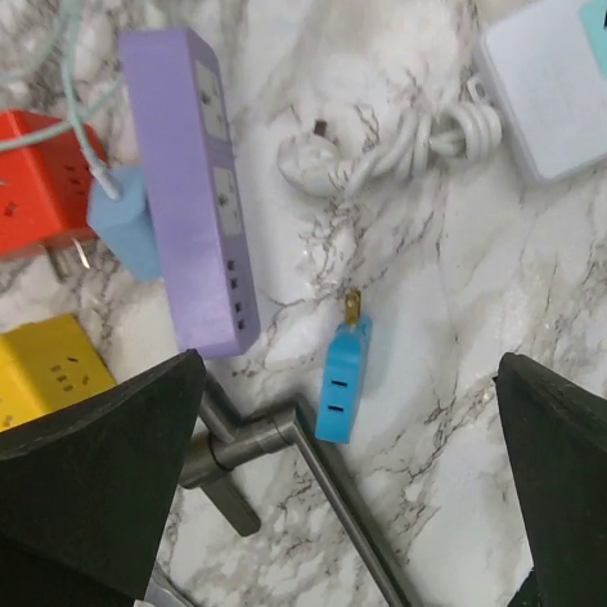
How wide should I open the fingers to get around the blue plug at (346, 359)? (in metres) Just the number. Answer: 0.019
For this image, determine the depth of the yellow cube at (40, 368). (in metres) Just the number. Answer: 0.266
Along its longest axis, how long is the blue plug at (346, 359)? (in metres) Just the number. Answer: 0.075
